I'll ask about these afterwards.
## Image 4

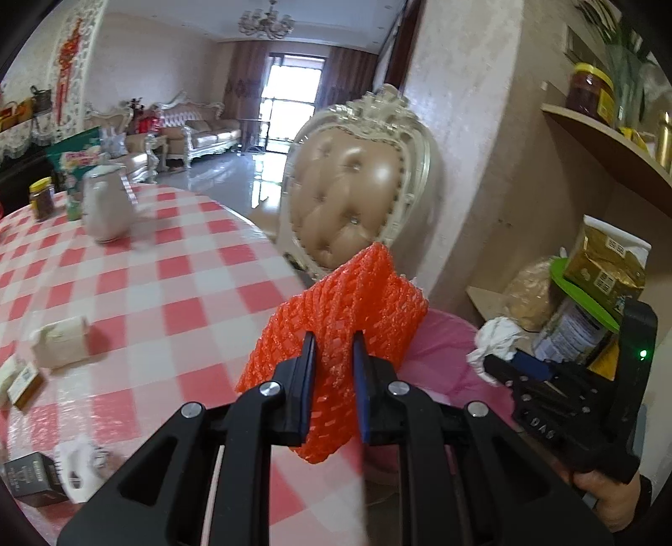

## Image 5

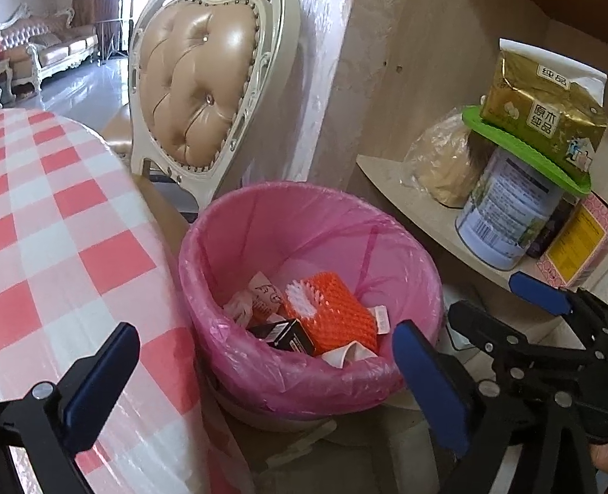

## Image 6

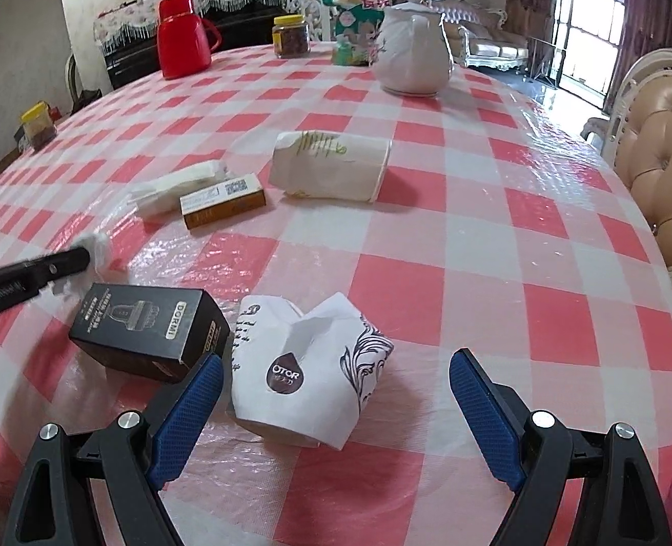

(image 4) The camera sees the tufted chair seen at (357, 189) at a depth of 557 mm.
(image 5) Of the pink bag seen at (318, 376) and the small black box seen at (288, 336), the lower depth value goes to the pink bag.
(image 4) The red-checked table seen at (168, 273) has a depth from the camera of 337 mm.
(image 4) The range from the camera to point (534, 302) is 338 mm.
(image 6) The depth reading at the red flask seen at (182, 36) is 542 mm.
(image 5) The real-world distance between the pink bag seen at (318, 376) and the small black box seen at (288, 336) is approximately 85 mm.
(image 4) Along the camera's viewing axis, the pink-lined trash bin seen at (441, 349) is 401 mm out.
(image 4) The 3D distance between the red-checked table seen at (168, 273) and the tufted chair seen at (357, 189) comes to 422 mm.
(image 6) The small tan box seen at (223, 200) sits 224 mm from the camera.
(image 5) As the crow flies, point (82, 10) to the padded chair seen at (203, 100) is 5601 mm.
